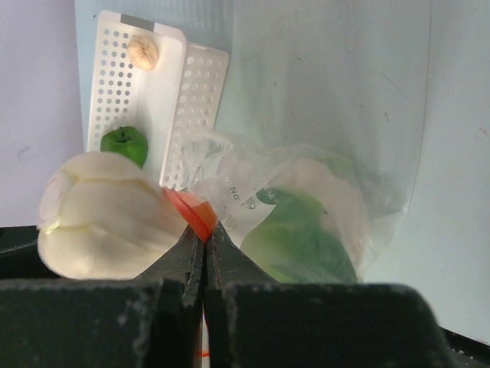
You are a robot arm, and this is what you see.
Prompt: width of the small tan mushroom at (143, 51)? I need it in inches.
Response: 1.9 inches

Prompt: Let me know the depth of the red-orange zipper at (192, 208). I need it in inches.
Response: 5.2 inches

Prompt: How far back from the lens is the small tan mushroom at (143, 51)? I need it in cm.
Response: 49.1 centimeters

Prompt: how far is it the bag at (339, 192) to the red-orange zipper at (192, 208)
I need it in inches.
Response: 9.0 inches

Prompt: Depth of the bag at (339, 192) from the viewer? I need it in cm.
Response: 31.7 centimeters

